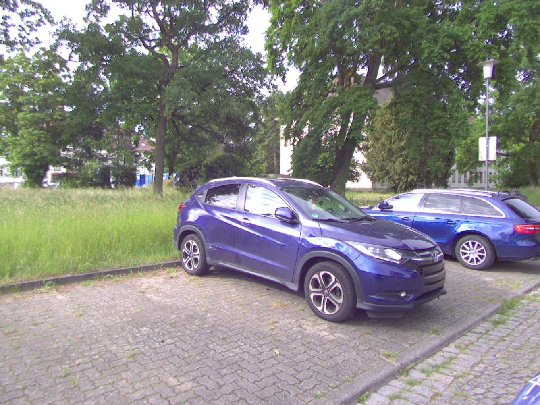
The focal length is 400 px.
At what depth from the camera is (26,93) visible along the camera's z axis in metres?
40.9

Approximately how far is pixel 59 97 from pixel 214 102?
24782mm

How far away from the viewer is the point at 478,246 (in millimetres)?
8117

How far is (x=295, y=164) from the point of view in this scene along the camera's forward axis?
1089 inches

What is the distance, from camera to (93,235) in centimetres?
688

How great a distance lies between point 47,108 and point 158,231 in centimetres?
4444

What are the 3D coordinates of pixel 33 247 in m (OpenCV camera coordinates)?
(-3.81, 0.70, 6.09)

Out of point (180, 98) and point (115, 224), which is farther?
point (180, 98)

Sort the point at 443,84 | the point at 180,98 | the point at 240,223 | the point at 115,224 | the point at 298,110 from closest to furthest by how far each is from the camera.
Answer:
the point at 240,223 → the point at 115,224 → the point at 180,98 → the point at 443,84 → the point at 298,110

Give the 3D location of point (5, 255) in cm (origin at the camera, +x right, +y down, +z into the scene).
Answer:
(-401, 78, 566)

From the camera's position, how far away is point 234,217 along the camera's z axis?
228 inches

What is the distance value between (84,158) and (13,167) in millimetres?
7967

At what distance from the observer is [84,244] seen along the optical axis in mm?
6601

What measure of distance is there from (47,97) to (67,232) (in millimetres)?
41854

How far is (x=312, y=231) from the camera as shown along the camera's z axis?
4.96 meters

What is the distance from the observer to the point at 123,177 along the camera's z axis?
4427cm

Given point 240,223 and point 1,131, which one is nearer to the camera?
point 240,223

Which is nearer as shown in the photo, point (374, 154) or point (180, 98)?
point (180, 98)

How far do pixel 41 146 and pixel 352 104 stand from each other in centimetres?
3385

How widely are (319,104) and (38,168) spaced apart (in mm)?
32419

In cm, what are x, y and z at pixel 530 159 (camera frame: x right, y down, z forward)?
(2968, -488, 4987)

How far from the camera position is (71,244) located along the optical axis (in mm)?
6335

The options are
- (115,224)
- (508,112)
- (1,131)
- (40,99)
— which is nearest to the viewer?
(115,224)
